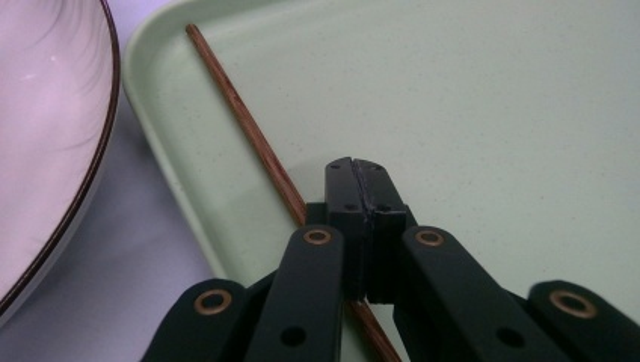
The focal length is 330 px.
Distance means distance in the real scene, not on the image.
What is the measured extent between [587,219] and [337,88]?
111mm

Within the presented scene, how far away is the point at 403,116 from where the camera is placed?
13.1 cm

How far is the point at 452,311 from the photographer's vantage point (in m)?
0.05

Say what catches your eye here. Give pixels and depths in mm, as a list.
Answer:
- chopstick (249, 125): 116 mm

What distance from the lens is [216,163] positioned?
113mm

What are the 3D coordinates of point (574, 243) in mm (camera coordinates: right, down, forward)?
(95, 23, 122)

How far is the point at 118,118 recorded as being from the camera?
0.382 feet

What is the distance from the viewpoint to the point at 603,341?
1.86 inches

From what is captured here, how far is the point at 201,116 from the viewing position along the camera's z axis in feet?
0.39

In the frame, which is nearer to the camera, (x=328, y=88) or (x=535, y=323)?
(x=535, y=323)

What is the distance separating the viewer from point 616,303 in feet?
0.38

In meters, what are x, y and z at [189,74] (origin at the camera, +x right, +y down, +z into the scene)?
(-0.050, -0.041, 0.124)

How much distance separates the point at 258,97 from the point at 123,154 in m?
0.05

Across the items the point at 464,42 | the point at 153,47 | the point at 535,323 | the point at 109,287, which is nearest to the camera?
the point at 535,323

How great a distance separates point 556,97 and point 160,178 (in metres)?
0.17

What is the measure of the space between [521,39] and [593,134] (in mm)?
56

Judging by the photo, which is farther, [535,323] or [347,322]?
[347,322]

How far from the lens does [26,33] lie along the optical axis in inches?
4.39
